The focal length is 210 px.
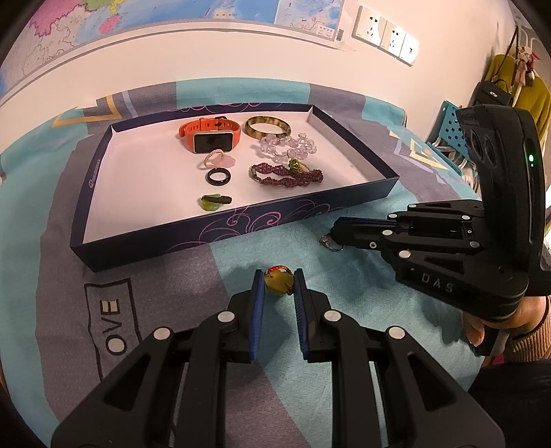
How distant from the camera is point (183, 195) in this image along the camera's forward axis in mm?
165

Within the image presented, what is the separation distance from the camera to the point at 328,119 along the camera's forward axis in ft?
0.908

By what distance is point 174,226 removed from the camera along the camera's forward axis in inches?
4.49

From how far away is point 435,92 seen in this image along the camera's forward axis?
0.499 m

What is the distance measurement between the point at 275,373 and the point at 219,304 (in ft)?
0.177

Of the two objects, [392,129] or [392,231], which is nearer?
[392,231]

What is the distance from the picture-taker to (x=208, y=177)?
180mm

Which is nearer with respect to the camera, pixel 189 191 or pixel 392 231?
pixel 392 231

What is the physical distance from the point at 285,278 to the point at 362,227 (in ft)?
0.222

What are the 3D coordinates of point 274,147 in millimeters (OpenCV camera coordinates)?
(-4, -87, 236)

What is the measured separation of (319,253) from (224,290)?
0.075m

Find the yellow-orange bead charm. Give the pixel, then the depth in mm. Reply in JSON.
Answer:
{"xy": [278, 281], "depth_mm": 120}

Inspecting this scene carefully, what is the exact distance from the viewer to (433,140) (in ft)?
2.251

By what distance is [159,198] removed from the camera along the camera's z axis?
0.518 ft

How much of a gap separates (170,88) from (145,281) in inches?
11.80

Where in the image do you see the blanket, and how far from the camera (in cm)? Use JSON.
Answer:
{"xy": [241, 396], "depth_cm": 8.5}

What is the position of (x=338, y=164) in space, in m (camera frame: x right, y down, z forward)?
(0.074, -0.070, 0.244)

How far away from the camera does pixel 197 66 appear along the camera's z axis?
261 mm

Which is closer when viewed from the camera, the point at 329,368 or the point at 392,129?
the point at 329,368
